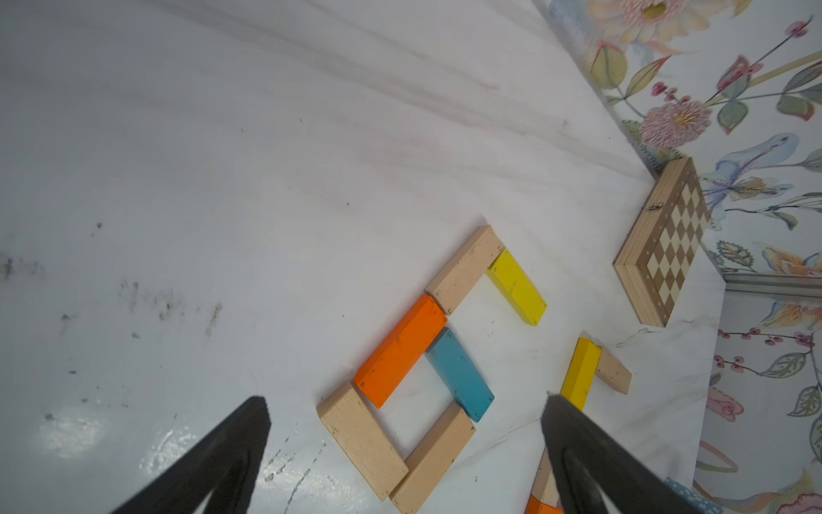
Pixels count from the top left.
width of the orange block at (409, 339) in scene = 1.3 in
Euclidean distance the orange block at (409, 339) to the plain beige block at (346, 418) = 2.8 in
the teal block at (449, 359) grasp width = 1.2 in
